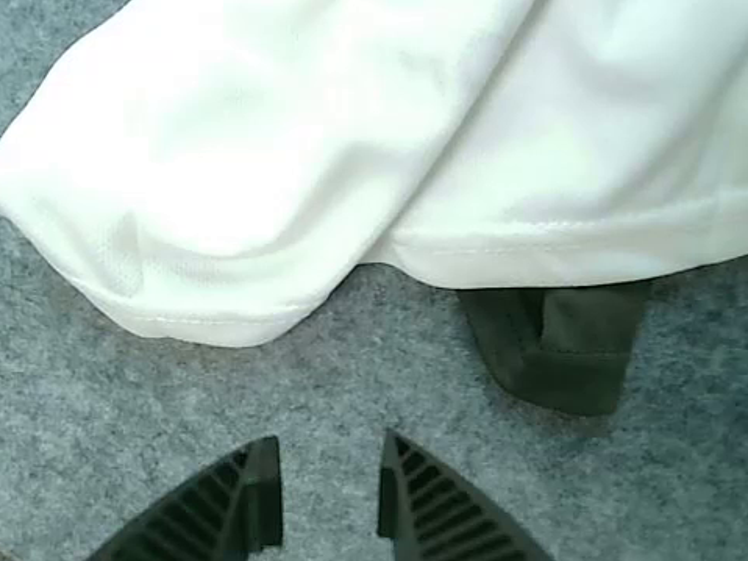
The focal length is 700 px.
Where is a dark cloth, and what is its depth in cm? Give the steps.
Location: (556, 347)
Endpoints: (553, 290), (560, 412)
Size in the image = √((560 - 553)² + (412 - 290)²) = 122 px
Real size ≈ 3.3 cm
Depth = focal length · real size / size in the image = 700 · 3.3 / 122 = 18.9 cm
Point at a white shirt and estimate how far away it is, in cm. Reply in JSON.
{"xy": [417, 102], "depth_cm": 15.5}
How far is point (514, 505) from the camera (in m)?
0.206
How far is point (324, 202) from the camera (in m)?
0.169
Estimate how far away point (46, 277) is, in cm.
21.6
